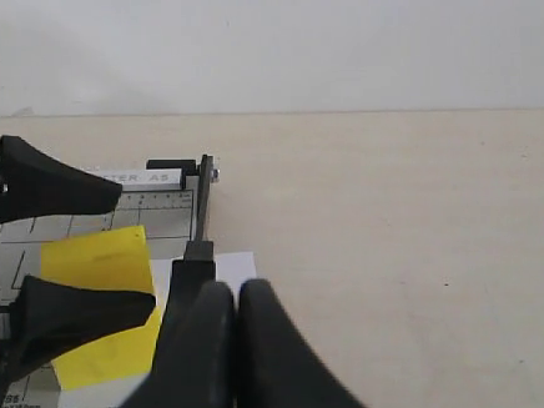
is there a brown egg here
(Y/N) N
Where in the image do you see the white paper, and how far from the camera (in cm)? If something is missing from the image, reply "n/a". (x=235, y=267), 47.1cm
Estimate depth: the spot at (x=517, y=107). I'd estimate 63.0cm.
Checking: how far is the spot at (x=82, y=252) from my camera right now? Estimated at 35.1cm.
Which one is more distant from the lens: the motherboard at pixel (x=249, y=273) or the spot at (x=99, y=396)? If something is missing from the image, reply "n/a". n/a
